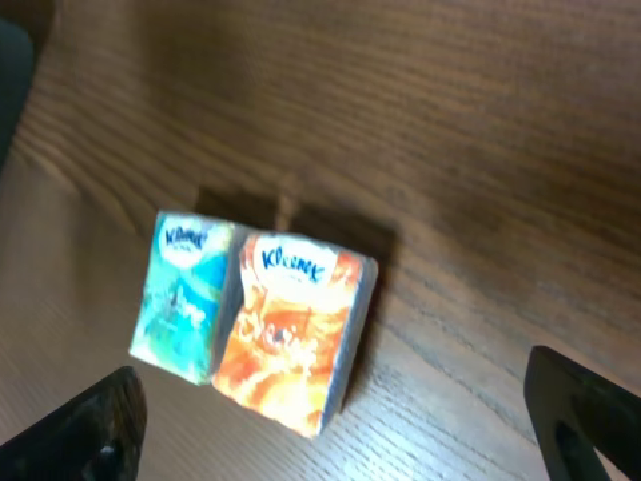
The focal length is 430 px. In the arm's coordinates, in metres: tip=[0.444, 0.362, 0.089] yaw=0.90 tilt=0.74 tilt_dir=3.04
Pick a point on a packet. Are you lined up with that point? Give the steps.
Packet: at (307, 281)
Where the gripper would land if lowered vertically: (425, 360)
Offset right in the image ≈ -0.038 m
Offset up in the image ≈ 0.031 m
Image right, in the arm's axes = (cos(yaw), sin(yaw)) = (cos(0.90), sin(0.90)) = (0.622, 0.783)
Image up, in the arm's axes = (-sin(yaw), cos(yaw)) = (-0.783, 0.622)
Move = offset right · image right + offset up · image up = -0.038 · (0.622, 0.783) + 0.031 · (-0.783, 0.622) = (-0.048, -0.010) m
Target = tip + move = (0.444, 0.362) + (-0.048, -0.010) = (0.396, 0.352) m
Distance to move = √((-0.048)² + (-0.010)²) = 0.049 m
Lined up (within 0.02 m)? 0.049 ≥ 0.02, so no
